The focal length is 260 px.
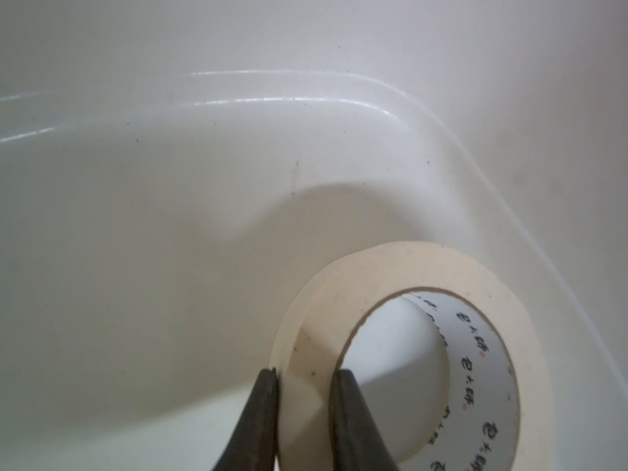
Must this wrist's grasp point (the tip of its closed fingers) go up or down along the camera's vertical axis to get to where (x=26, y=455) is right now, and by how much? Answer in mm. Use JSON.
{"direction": "down", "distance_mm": 21}

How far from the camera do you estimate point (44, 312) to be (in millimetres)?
95

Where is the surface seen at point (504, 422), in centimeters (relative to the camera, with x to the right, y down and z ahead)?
(7.4, 6.8, 10.4)

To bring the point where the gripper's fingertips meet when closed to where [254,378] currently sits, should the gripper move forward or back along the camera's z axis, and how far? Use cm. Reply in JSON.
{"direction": "forward", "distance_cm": 1.9}

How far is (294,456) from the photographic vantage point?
0.244 feet

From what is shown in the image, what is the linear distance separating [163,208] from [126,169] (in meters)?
0.02

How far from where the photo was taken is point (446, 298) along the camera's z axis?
0.10 meters

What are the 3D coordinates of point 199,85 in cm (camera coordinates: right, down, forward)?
(-5.3, -6.5, 12.0)

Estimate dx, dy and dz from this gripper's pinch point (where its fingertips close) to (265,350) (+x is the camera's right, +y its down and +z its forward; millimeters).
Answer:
(-19, -2, 21)

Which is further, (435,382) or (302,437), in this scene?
(435,382)

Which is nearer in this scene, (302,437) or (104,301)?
(302,437)

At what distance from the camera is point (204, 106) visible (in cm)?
12.1

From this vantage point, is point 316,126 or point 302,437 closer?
point 302,437

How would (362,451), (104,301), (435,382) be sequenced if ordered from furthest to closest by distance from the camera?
(435,382)
(104,301)
(362,451)

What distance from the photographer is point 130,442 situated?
0.10m

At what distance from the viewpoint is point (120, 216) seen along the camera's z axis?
4.20 inches

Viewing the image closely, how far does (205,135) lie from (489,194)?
0.14 meters

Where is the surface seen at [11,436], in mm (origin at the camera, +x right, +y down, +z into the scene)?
(-105, 65, 87)

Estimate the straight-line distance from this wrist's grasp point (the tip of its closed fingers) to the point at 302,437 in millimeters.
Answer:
21

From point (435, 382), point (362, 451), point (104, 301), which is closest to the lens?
point (362, 451)

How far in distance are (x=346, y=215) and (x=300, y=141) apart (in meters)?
0.04

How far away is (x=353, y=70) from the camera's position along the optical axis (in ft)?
0.44

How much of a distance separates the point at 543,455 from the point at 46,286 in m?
0.20

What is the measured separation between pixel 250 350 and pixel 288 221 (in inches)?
2.25

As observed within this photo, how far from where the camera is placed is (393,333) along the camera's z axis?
0.403 ft

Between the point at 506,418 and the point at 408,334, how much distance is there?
43 mm

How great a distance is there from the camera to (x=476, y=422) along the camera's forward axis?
0.11m
